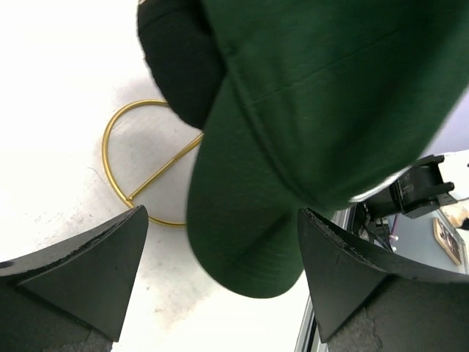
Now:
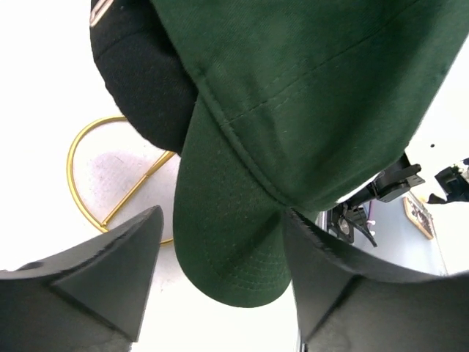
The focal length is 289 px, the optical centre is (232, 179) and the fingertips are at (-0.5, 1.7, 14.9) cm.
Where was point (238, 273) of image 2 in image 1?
[247, 262]
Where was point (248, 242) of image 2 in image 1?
[258, 229]
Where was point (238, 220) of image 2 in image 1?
[251, 204]
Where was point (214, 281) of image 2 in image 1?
[223, 268]
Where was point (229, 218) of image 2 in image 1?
[242, 200]
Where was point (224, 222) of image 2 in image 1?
[236, 203]
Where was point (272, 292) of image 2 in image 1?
[280, 285]
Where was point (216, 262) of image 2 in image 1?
[226, 248]
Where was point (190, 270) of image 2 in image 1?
[201, 254]
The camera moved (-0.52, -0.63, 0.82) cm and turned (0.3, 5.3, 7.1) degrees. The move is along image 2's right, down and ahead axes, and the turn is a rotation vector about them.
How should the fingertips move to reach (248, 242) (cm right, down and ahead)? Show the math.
Match in image 1: (258, 229)
Lens distortion: small, but the point shifts too little to triangulate reliably
Depth ≈ 14.0 cm
Right of the camera = (x - centre x) * depth / focal length = (248 - 232) * 14.0 / 289 = 0.8 cm
Down from the camera = (y - centre y) * depth / focal length = (242 - 179) * 14.0 / 289 = 3.1 cm
From the fingertips = (right, down, depth) - fingertips = (0.8, 3.1, 14.0) - (-0.5, 1.7, 14.9) = (1.3, 1.4, -0.9) cm
Would the fingertips close on that exact spot? yes
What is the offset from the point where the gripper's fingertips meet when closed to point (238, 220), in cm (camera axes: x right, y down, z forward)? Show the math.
Match in image 1: (251, 204)
Lens distortion: small
Corrected for the turn = (251, 204) rotated by (-0.3, -5.3, -7.1) degrees = (227, 205)
Parallax in y = 205 - 220 = -15 px
Pixels from centre = 205 - 179 = 26 px
Depth = (focal length * move down - pixels from centre * move ahead) / parallax = (289 * (-0.63) - 26 * 0.82) / (-15) = (-182.07 - 21.32) / (-15) = -203.39 / (-15) = 13.6 cm
Right of the camera = (x - centre x) * depth / focal length = (238 - 232) * 13.6 / 289 = 0.3 cm
Down from the camera = (y - centre y) * depth / focal length = (220 - 179) * 13.6 / 289 = 1.9 cm
From the fingertips = (right, down, depth) - fingertips = (0.3, 1.9, 13.6) - (-0.5, 1.7, 14.9) = (0.8, 0.2, -1.3) cm
Would the fingertips close on that exact spot? yes
